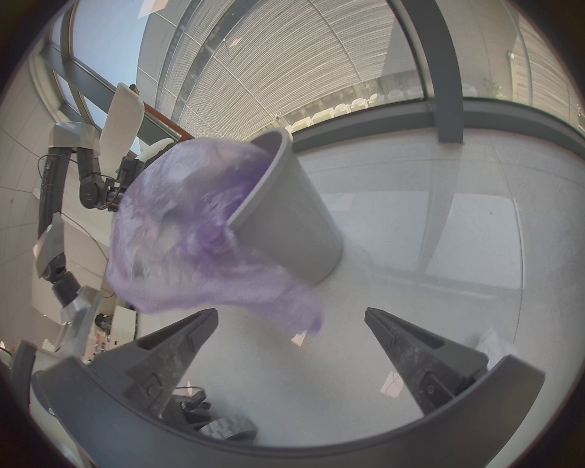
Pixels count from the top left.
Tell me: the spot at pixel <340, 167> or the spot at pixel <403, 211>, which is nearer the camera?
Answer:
the spot at pixel <403, 211>
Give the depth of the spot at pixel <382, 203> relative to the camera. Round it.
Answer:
30 cm
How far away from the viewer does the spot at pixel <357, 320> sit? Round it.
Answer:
23 cm
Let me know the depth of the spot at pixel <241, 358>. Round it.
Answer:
33 cm
